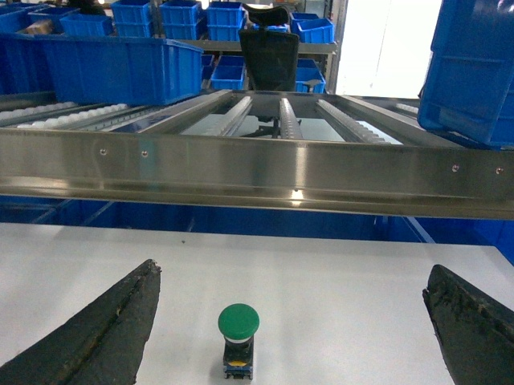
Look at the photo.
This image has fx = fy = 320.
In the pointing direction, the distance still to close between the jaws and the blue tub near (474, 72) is 36.4 cm.
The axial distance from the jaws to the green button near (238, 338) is 10.4 cm.
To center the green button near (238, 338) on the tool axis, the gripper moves 3.2 cm left and 17.5 cm down.
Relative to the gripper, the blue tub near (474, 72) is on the right.
